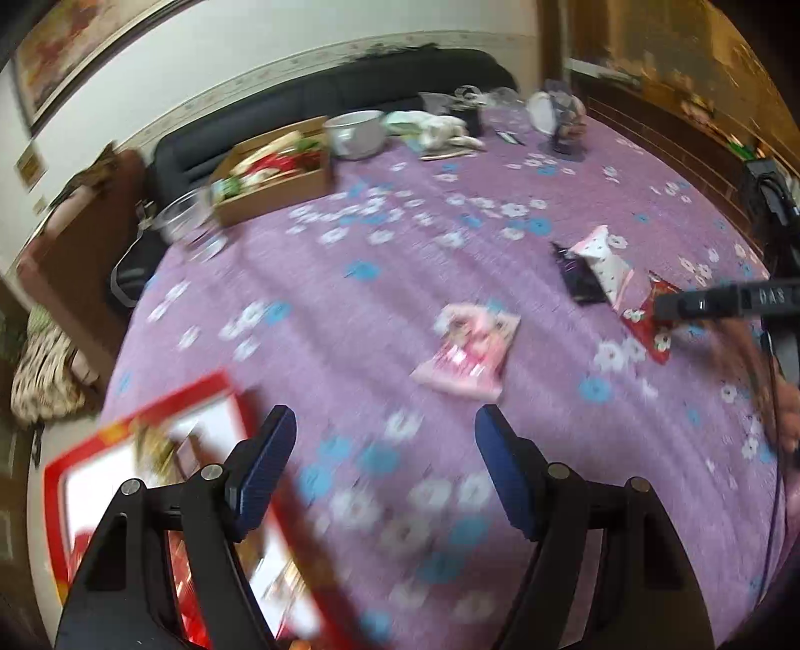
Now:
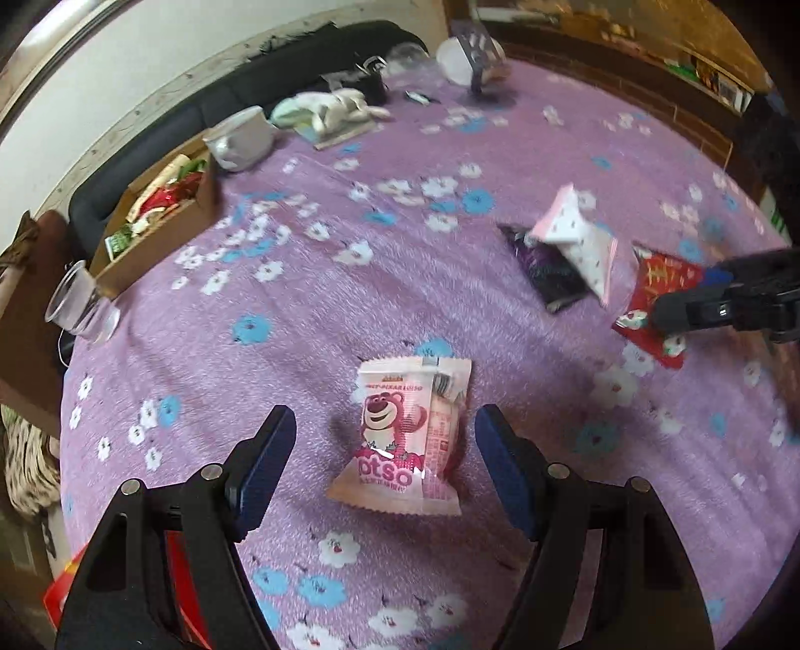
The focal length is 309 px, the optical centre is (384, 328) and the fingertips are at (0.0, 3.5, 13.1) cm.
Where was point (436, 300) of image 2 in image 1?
[501, 278]
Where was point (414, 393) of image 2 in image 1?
[482, 322]
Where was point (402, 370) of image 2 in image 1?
[475, 311]
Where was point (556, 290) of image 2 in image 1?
[582, 290]
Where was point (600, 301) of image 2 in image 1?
[612, 307]
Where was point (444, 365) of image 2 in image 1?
[503, 314]
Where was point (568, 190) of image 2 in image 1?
[602, 227]
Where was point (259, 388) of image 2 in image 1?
[364, 308]
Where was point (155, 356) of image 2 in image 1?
[267, 274]
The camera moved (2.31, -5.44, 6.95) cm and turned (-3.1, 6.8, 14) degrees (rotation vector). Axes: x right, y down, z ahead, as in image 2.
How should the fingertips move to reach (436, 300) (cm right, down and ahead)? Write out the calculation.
In image 1: (501, 278)
Lens distortion: too large to triangulate
Depth ≈ 16.8 cm
Right of the camera = (x - centre x) × depth / focal length = (436 - 384) × 16.8 / 309 = 2.8 cm
Down from the camera = (y - centre y) × depth / focal length = (300 - 328) × 16.8 / 309 = -1.5 cm
From the fingertips = (right, down, depth) - fingertips = (2.8, -1.5, 16.8) - (0.0, 3.5, 13.1) = (2.8, -5.0, 3.7) cm
Would closing now pinch that exact spot? no
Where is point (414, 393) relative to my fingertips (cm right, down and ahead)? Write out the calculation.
In image 1: (482, 322)
Lens distortion: small
Without the rotation = (482, 322) rotated by (3.1, -6.8, -14) degrees = (437, 287)
Shift in y = 287 - 393 = -106 px
Pixels from centre = 287 - 328 = -41 px
Depth = (focal length × move down - pixels from centre × move ahead) / shift = (309 × (-5.44) - (-41) × 6.95) / (-106) = (-1680.96 - (-284.95)) / (-106) = -1396.01 / (-106) = 13.2 cm
Right of the camera = (x - centre x) × depth / focal length = (414 - 384) × 13.2 / 309 = 1.3 cm
Down from the camera = (y - centre y) × depth / focal length = (393 - 328) × 13.2 / 309 = 2.8 cm
From the fingertips = (right, down, depth) - fingertips = (1.3, 2.8, 13.2) - (0.0, 3.5, 13.1) = (1.3, -0.7, 0.1) cm
Would closing now pinch that exact spot? yes
